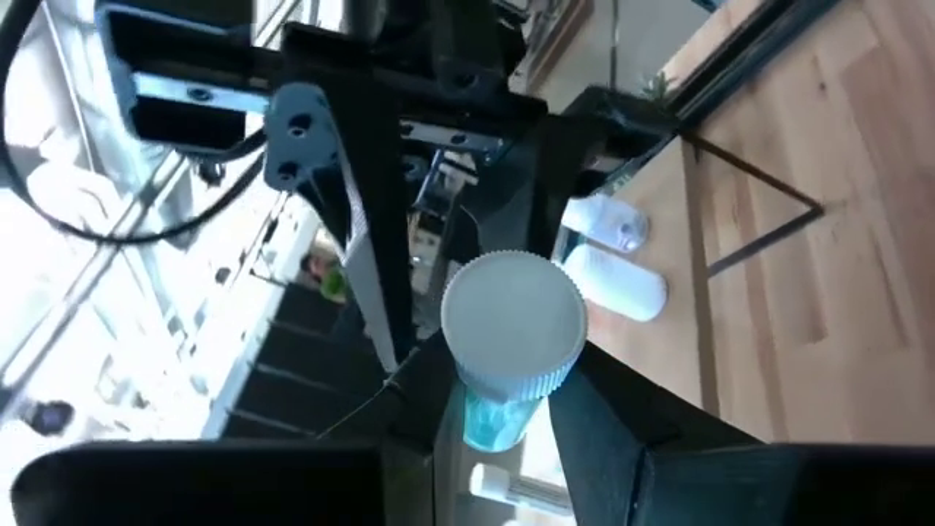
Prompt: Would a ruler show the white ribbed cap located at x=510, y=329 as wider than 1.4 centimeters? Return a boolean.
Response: True

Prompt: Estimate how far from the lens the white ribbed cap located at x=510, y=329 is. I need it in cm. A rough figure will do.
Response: I'd say 8 centimeters.

